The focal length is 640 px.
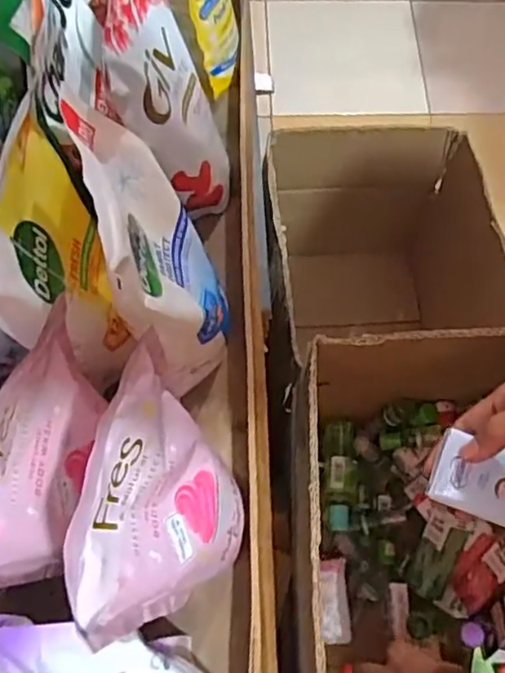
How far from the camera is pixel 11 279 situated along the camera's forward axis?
324 mm

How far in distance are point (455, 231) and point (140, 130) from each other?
613mm

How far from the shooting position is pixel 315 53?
1.655 meters

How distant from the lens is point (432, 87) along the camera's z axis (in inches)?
63.87

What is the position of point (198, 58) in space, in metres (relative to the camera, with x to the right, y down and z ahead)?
(-0.046, -0.238, 0.537)

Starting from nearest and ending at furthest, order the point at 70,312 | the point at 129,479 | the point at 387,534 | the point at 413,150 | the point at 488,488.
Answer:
the point at 129,479 → the point at 70,312 → the point at 488,488 → the point at 387,534 → the point at 413,150

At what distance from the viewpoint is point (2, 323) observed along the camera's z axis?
320mm

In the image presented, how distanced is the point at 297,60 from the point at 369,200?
2.719 ft

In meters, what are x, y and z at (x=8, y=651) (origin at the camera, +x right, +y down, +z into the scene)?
(-0.093, 0.120, 0.255)

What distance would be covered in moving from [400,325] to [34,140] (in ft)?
2.635

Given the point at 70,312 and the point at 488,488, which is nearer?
the point at 70,312

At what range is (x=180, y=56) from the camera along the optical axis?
44.5 centimetres

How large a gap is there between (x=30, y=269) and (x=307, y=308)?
2.511ft

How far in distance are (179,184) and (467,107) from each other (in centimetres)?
133.8

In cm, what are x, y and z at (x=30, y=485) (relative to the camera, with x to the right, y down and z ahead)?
(-11.1, 7.4, 33.0)

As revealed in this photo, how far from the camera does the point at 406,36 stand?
164.6 centimetres

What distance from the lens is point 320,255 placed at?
1094 mm

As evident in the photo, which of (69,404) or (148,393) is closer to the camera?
(148,393)

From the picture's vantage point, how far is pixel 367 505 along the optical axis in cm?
72.5

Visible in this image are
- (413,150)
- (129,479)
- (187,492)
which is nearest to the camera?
(129,479)

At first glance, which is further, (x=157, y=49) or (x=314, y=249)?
(x=314, y=249)

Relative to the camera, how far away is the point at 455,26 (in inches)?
65.14

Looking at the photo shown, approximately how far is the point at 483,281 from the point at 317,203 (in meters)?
0.291
